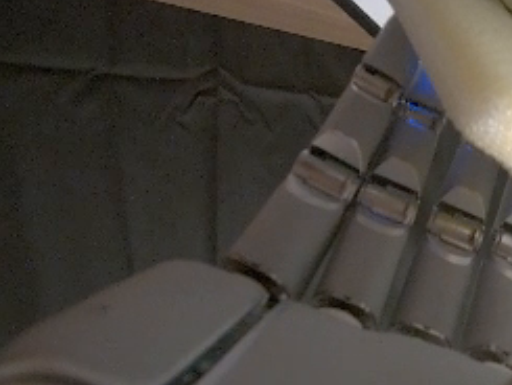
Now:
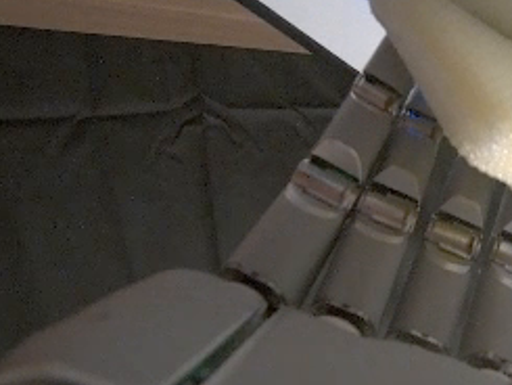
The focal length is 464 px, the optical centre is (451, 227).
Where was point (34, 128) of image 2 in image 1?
[48, 76]
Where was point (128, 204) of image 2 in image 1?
[133, 165]
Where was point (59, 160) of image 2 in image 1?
[69, 111]
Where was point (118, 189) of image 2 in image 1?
[124, 149]
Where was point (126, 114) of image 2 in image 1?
[142, 75]
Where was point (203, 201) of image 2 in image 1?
[209, 174]
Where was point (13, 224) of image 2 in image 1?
[14, 170]
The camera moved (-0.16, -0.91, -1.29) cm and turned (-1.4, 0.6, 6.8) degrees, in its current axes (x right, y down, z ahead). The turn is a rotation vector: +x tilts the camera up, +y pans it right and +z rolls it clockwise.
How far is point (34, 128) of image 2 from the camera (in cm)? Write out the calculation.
Same point in image 1: (48, 76)
Lens distortion: small, but non-square pixels can throw off triangulation
Estimated depth ≈ 48.4 cm
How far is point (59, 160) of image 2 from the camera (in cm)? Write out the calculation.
Same point in image 1: (69, 111)
Lens distortion: small, but non-square pixels can throw off triangulation
Estimated depth ≈ 50.0 cm
